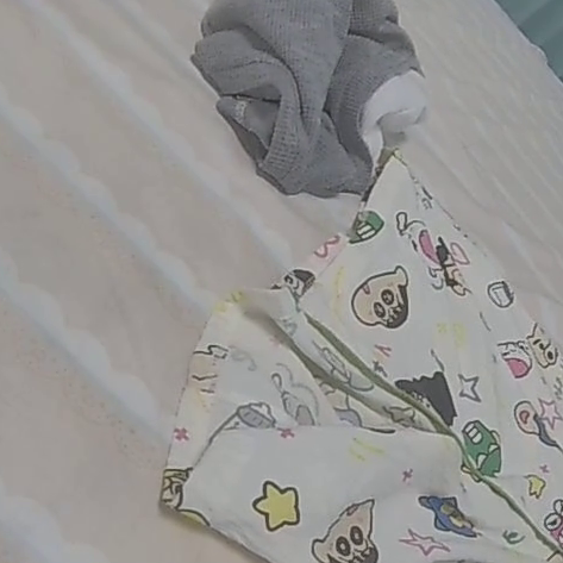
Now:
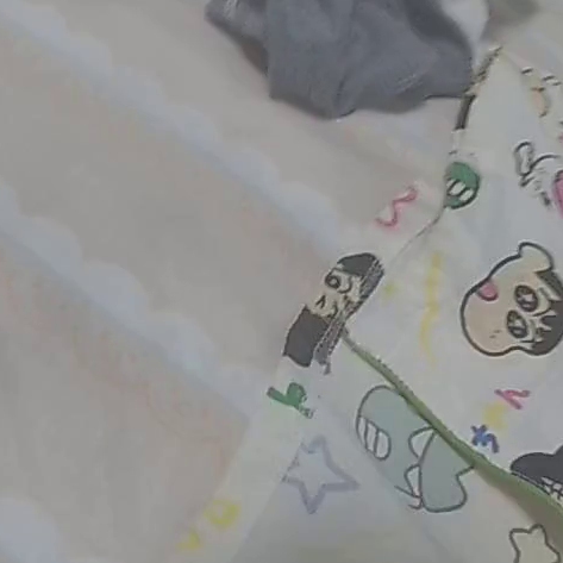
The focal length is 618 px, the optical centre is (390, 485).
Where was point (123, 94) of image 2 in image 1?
[170, 150]
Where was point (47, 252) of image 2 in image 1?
[137, 239]
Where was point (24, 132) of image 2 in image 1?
[114, 158]
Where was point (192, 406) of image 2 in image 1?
[224, 347]
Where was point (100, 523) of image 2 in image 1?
[180, 399]
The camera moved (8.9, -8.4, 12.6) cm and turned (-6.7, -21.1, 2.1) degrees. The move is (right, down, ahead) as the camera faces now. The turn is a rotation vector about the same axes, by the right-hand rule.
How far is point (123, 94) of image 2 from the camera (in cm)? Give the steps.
Match in image 1: (170, 150)
Lens distortion: too large to triangulate
Depth ≈ 20.6 cm
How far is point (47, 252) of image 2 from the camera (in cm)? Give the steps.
Match in image 1: (137, 239)
Lens distortion: too large to triangulate
Depth ≈ 18.1 cm
